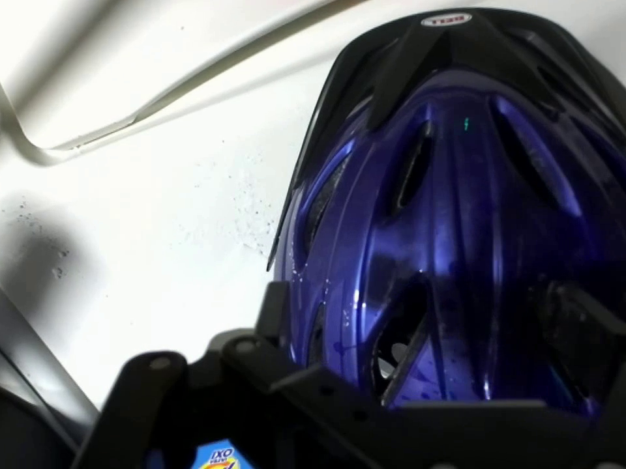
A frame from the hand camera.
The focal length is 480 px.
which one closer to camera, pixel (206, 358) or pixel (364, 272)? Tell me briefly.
It's pixel (206, 358).
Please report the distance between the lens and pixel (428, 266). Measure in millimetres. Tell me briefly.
Estimated at 180 mm.
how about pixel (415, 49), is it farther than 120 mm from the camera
yes
